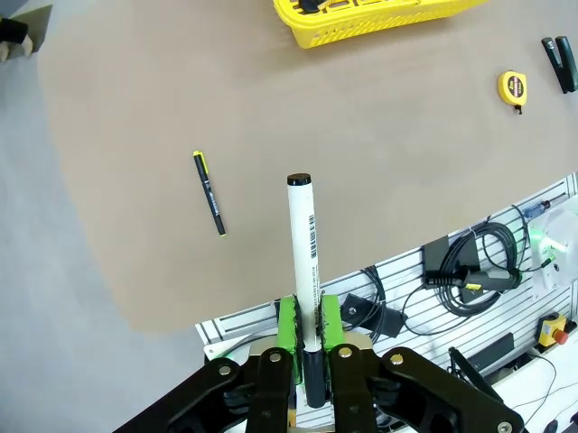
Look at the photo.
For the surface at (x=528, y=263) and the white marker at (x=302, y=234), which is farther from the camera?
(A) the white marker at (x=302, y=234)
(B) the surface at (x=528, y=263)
(B)

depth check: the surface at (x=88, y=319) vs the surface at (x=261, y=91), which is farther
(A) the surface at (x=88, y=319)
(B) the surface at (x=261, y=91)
(A)

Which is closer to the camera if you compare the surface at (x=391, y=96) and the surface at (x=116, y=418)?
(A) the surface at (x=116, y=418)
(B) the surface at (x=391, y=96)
(B)

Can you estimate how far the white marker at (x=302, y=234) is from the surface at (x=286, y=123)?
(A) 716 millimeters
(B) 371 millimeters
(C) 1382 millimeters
(B)

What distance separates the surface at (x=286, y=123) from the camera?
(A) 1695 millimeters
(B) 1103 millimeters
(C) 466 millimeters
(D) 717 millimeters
(C)

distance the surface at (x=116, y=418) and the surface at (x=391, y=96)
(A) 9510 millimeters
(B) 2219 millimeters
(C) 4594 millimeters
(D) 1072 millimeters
(B)

